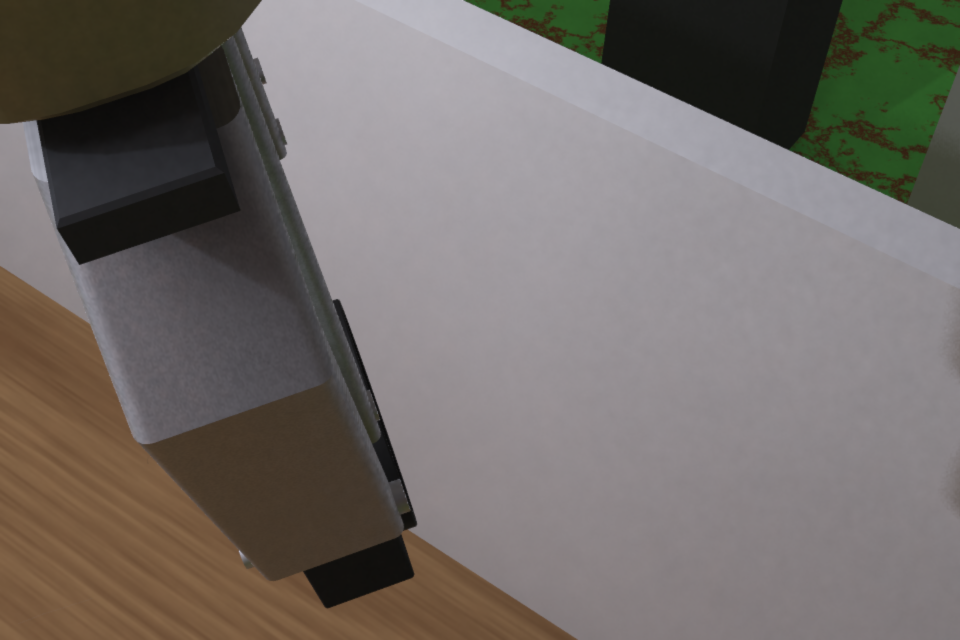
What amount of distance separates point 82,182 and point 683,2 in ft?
5.022

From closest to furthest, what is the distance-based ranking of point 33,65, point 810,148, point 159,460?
point 33,65 → point 159,460 → point 810,148

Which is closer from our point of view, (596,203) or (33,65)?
(33,65)

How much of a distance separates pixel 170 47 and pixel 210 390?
0.033 metres

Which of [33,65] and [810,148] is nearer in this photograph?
[33,65]

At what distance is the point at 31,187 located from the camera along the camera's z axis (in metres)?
0.598

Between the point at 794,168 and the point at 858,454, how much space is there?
0.086 metres

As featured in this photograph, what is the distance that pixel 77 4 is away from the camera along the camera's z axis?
10.3 cm

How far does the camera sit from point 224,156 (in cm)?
11.9

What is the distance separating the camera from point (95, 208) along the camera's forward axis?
0.111 metres

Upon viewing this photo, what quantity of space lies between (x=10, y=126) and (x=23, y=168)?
0.023m

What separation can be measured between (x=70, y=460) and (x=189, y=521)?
0.063 metres

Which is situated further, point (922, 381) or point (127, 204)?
point (922, 381)

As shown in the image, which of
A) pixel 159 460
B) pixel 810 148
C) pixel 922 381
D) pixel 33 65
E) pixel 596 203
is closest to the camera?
pixel 33 65

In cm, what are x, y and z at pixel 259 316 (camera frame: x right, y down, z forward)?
(-2.0, 0.0, 12.5)

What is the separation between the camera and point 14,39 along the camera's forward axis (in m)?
0.104

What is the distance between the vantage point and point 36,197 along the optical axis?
601mm

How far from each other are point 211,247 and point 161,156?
1.3 cm

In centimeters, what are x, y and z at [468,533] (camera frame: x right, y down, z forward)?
(-0.5, 8.6, 54.9)

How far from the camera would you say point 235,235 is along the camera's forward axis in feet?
0.407

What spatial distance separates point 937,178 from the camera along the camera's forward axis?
4.916 feet

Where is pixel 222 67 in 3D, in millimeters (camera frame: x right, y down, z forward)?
(-24, -24, 127)

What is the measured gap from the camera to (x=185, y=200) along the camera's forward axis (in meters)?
0.113
